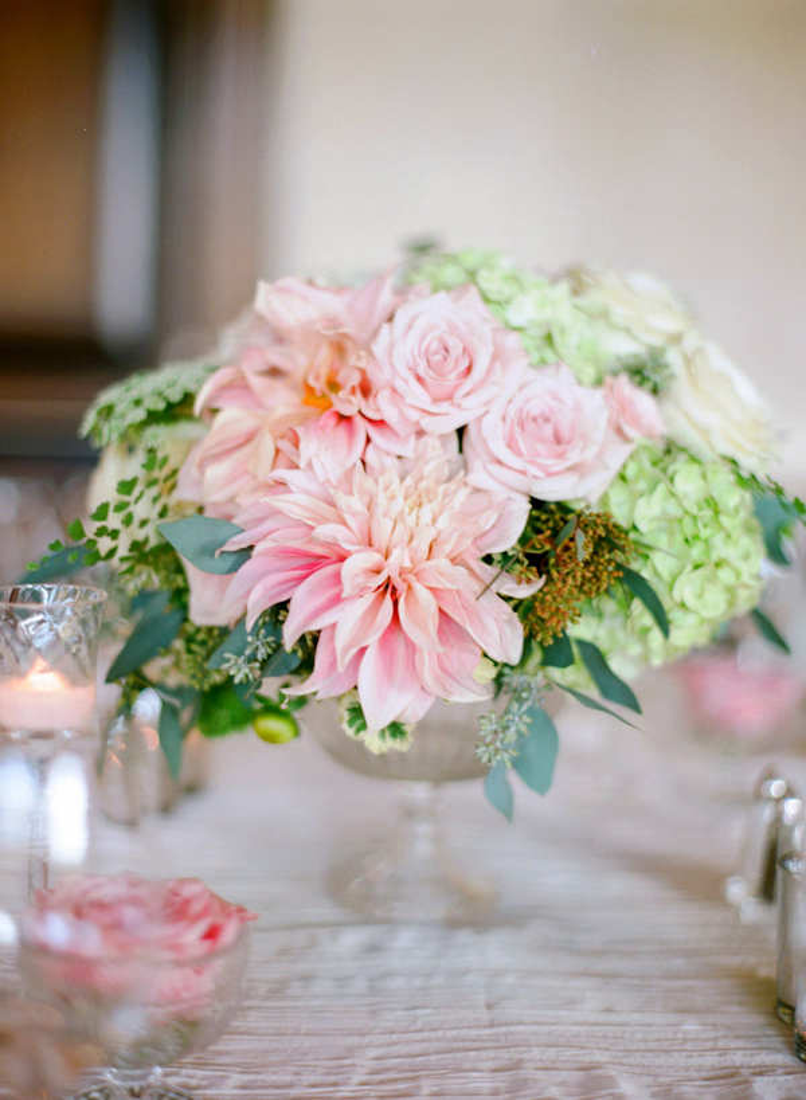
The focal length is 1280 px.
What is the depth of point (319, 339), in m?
0.671
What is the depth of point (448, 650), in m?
0.622
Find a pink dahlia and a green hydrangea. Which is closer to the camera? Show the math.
Pink dahlia: pixel (384, 579), depth ≈ 61.2 cm
Green hydrangea: pixel (675, 559), depth ≈ 70.5 cm
Comparison: 61.2 < 70.5
Closer: pink dahlia
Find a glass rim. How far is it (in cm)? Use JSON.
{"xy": [132, 958], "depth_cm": 51.8}
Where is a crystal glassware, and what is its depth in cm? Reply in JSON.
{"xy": [418, 819], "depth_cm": 82.0}
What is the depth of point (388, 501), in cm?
62.0
